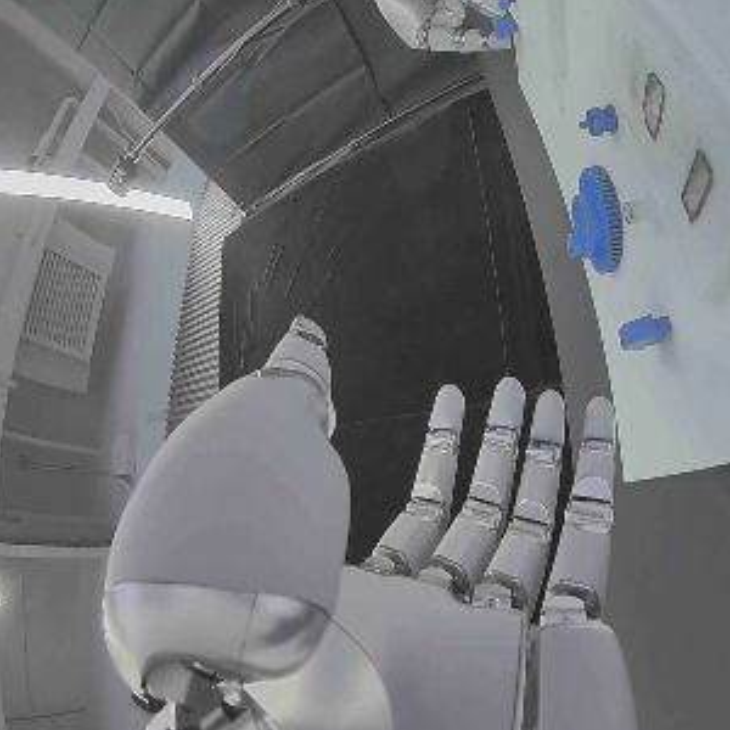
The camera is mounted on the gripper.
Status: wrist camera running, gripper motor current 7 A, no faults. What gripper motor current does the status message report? The status message reports a gripper motor current of 7 A.
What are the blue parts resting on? The blue parts are resting on a pale tabletop.
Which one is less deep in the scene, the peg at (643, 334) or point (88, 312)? the peg at (643, 334)
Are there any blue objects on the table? Yes, there are.
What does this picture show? A robot hand with jointed fingers is held open beside a pale table with several blue parts on it, with another robot hand partly in view at the top.
